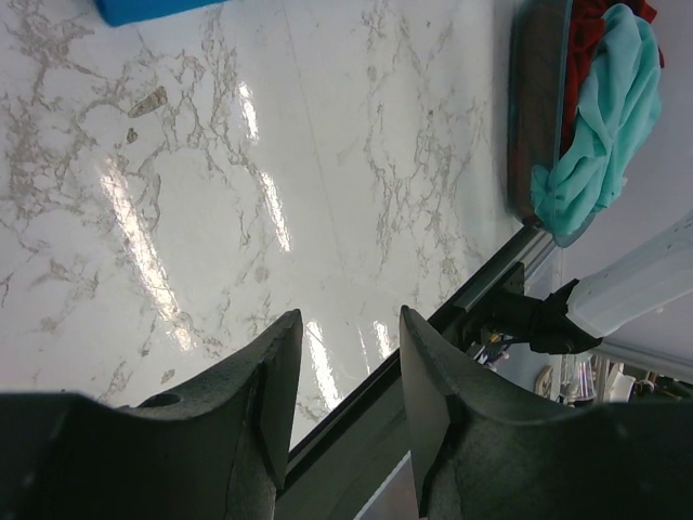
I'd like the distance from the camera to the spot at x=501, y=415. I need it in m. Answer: 0.060 metres.
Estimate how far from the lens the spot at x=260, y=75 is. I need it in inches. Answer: 11.2 inches.
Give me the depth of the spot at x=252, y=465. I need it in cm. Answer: 8.0 centimetres.
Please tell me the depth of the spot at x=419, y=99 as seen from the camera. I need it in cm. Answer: 41.6 centimetres.
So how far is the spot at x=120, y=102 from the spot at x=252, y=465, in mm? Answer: 219 millimetres.
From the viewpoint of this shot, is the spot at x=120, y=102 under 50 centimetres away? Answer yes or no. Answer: Yes.
